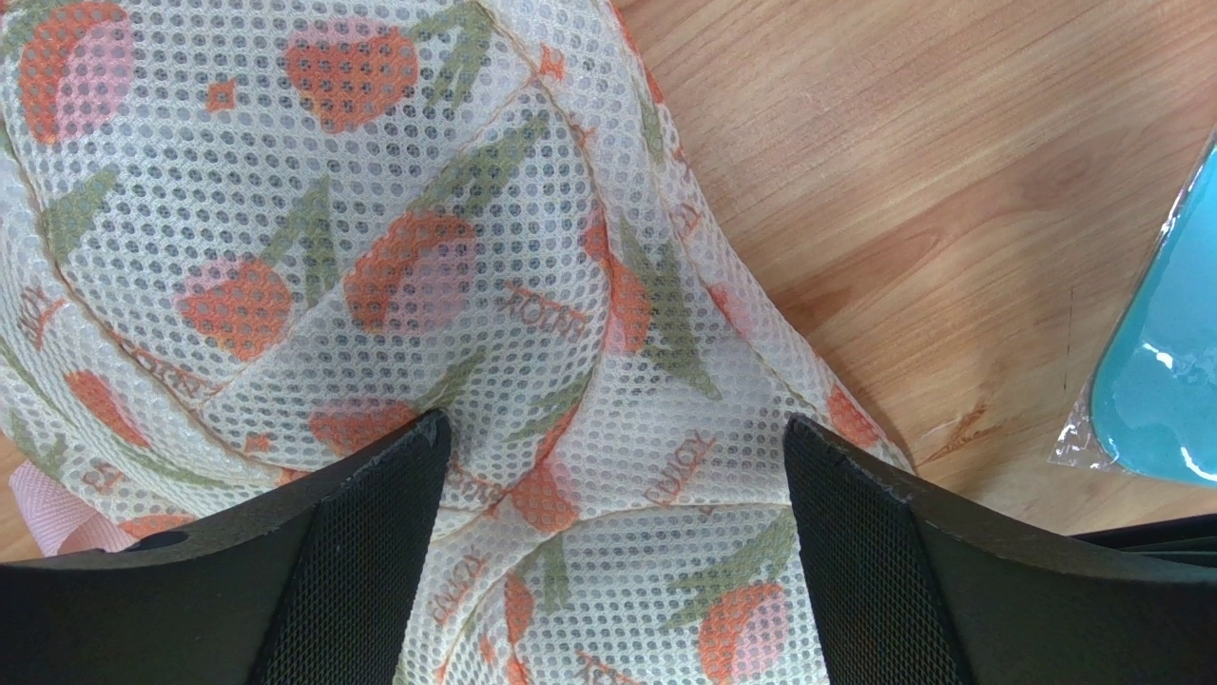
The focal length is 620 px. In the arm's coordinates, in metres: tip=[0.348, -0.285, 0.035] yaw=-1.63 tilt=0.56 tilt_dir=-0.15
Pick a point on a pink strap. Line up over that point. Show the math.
Pink strap: at (69, 526)
Where the gripper would land: (613, 424)
Gap right in the image ~ -0.153 m
Gap up in the image ~ -0.039 m
Image right, in the arm's axes = (cos(yaw), sin(yaw)) = (cos(-1.63), sin(-1.63)) = (-0.059, -0.998)
Image up, in the arm's axes = (-sin(yaw), cos(yaw)) = (0.998, -0.059)
Move = gap right * image right + gap up * image up = -0.153 * (-0.059, -0.998) + (-0.039) * (0.998, -0.059) = (-0.030, 0.155) m
Target = tip + move = (0.348, -0.285) + (-0.030, 0.155) = (0.318, -0.130) m
Length of the move = sqrt((-0.030)**2 + 0.155**2) = 0.158 m
Lined up already (within 0.02 m)? 0.158 >= 0.02, so no
